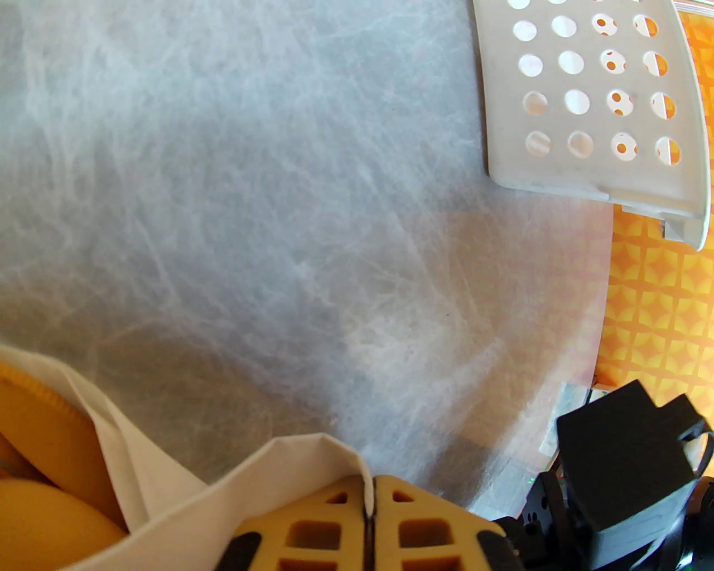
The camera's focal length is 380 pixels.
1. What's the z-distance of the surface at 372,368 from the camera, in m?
It's roughly 0.10 m from the lens.
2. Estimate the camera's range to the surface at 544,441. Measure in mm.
The depth is 307 mm.
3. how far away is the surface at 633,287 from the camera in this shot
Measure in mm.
Estimated at 495 mm.
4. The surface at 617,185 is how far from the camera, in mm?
Close to 90 mm.
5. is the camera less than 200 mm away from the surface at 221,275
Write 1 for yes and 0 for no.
1
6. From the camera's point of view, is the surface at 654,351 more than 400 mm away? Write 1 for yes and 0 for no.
1
